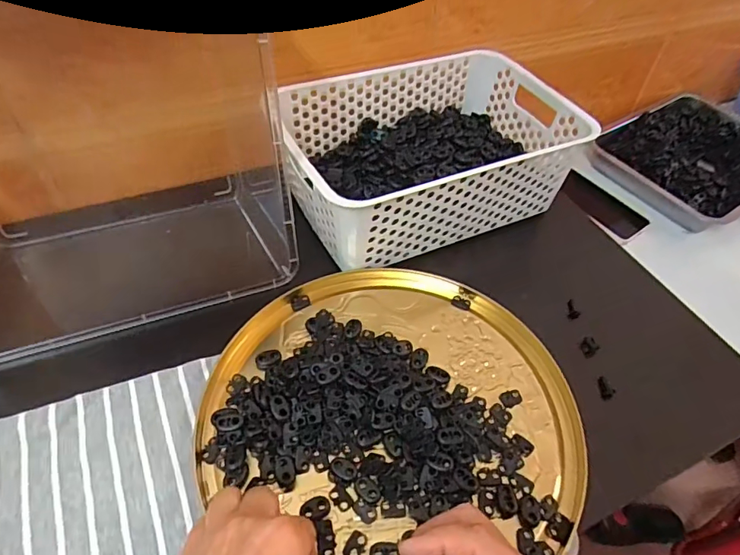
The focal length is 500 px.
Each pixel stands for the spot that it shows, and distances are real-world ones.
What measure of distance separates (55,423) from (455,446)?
31.0cm

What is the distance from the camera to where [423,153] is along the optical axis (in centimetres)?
57.5

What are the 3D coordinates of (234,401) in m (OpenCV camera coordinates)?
(-0.109, 0.101, 0.404)

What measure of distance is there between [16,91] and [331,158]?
1.020 feet

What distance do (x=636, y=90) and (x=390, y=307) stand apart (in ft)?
2.28

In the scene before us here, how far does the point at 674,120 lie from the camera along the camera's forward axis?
87.5 cm

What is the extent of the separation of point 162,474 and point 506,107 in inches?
21.50

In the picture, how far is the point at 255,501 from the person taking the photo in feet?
1.01

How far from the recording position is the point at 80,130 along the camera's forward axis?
0.51 meters

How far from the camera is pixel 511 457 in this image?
38.6cm

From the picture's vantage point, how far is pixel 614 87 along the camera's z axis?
2.717ft

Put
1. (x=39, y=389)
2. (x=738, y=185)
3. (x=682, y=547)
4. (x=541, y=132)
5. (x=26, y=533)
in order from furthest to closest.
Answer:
1. (x=682, y=547)
2. (x=738, y=185)
3. (x=541, y=132)
4. (x=39, y=389)
5. (x=26, y=533)

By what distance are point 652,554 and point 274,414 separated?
1.06 metres

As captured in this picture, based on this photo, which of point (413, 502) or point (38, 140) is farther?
point (38, 140)

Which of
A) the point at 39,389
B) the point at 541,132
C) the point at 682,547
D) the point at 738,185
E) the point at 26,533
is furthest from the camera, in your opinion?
the point at 682,547

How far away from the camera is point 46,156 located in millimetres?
510

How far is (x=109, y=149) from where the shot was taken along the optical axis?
0.53m

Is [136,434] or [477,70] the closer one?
[136,434]

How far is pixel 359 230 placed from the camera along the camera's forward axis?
0.45 metres

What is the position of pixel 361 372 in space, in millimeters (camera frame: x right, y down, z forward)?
(-7, 77, 401)

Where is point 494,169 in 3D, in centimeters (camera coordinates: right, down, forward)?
(11.9, -10.2, 47.2)

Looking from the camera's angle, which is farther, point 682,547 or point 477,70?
point 682,547

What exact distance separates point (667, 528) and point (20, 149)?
1.32m
